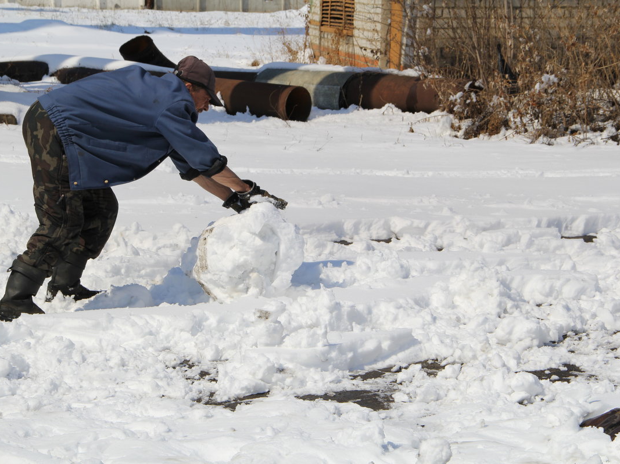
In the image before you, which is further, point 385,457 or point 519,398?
point 519,398

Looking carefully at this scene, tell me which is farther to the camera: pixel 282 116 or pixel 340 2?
pixel 340 2

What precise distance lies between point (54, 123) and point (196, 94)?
63cm

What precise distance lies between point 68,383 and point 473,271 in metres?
2.64

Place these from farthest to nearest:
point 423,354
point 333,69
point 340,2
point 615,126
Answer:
point 340,2
point 333,69
point 615,126
point 423,354

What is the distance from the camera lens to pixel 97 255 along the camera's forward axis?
7.21 meters

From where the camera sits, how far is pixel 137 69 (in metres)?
6.35

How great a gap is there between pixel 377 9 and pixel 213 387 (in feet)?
63.2

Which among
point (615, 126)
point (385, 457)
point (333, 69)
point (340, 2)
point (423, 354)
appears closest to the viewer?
point (385, 457)

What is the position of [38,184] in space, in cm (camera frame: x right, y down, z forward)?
(-115, -20, 635)

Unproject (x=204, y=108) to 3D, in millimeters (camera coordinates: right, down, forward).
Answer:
(-455, -531, 6465)

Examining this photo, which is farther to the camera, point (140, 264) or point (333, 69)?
point (333, 69)

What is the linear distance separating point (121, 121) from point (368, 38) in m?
18.6

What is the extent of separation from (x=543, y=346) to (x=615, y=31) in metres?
9.93

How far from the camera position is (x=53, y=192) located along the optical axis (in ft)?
20.8

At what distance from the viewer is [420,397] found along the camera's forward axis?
5.40 metres

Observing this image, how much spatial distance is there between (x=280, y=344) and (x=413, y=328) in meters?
0.75

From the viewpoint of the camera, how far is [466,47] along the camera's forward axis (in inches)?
683

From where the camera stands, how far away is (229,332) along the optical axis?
626 centimetres

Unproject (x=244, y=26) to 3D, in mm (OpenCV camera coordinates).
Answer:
(-2026, -6338, 46421)

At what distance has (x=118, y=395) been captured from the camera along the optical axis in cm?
530

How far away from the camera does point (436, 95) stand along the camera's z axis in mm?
18671

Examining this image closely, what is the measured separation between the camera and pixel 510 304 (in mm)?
7044
